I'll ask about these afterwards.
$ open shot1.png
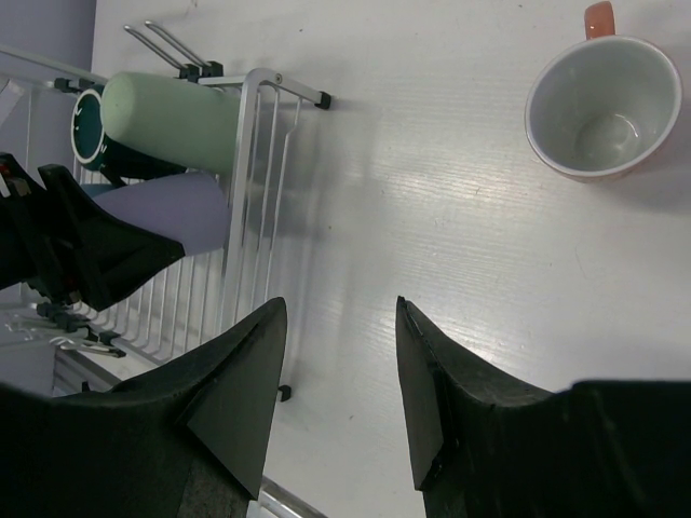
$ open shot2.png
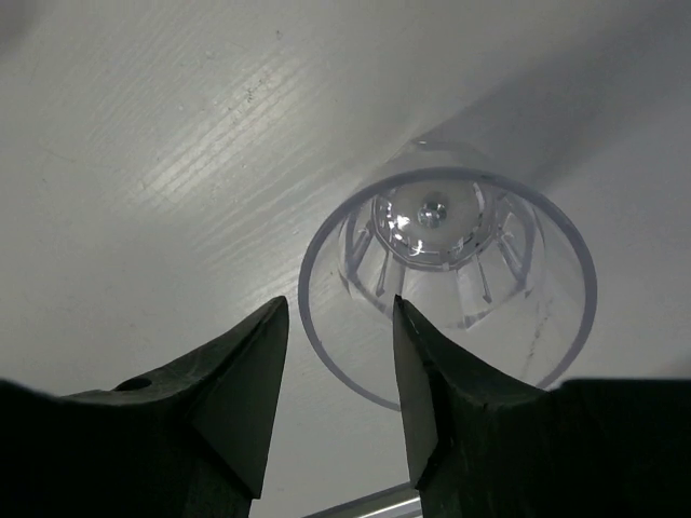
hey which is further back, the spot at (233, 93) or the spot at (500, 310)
spot at (500, 310)
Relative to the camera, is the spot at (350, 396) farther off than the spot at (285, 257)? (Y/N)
Y
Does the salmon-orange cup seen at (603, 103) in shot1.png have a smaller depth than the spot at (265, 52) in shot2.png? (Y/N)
N
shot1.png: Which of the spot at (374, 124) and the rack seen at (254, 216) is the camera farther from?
rack seen at (254, 216)
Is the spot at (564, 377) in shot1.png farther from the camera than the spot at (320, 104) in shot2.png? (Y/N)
Y
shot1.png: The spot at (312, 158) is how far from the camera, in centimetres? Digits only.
41.7
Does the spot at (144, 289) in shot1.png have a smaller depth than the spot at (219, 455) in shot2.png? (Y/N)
N
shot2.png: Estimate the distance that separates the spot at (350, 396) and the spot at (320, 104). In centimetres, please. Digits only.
17.1
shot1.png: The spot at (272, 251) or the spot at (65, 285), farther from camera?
spot at (272, 251)
